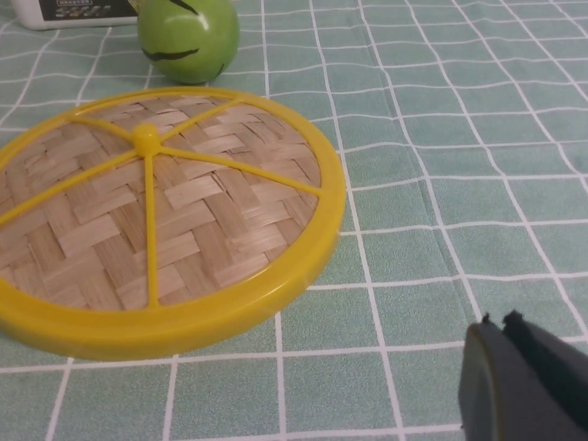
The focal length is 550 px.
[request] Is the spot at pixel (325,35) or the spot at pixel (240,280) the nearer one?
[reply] spot at pixel (240,280)
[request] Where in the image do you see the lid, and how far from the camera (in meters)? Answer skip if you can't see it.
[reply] (149,207), 0.285m
